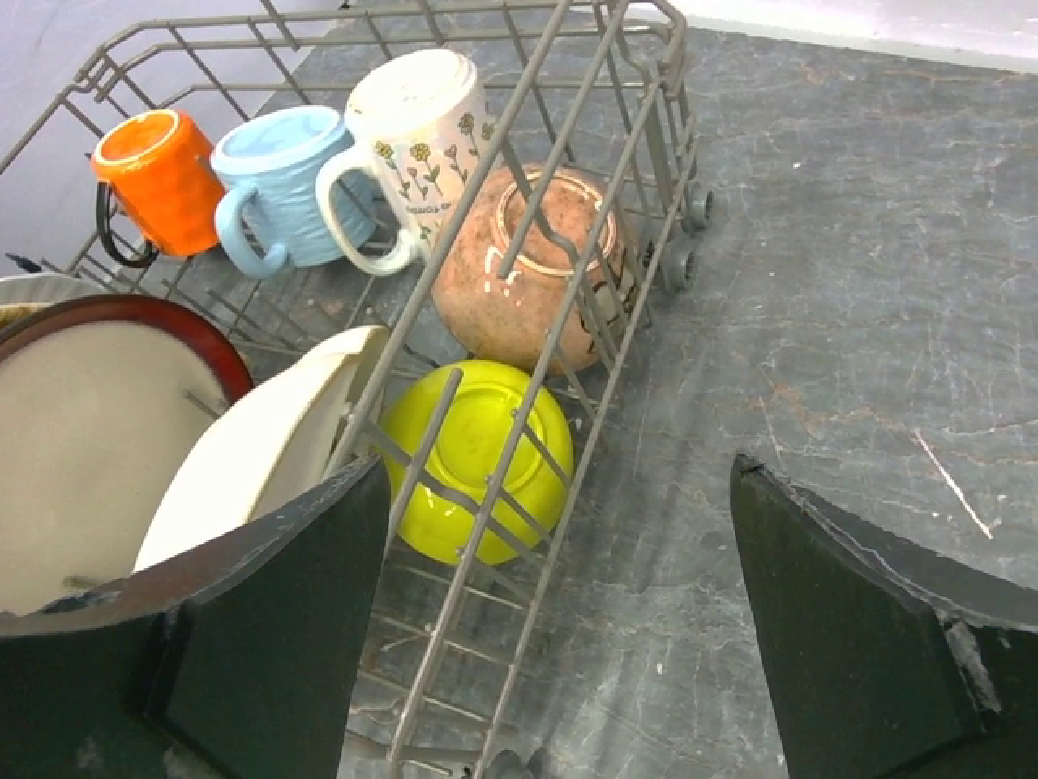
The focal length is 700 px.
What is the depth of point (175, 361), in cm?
39.8
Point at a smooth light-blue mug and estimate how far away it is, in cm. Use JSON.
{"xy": [270, 154], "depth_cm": 46.9}
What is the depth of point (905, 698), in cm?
7.4
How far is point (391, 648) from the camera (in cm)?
42.5
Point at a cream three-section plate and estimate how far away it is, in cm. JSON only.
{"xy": [257, 463], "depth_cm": 23.7}
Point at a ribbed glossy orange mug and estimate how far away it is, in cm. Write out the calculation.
Position in the image: (151, 158)
Endpoints: (136, 116), (172, 254)
Size in pixels = √((172 − 136)² + (254 − 116)²) = 143 px
Physical size ≈ 10.9 cm
Depth = focal length × physical size ÷ size in pixels = 700 × 10.9 ÷ 143 = 53.4 cm
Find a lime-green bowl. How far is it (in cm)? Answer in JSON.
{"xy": [495, 385], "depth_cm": 35.4}
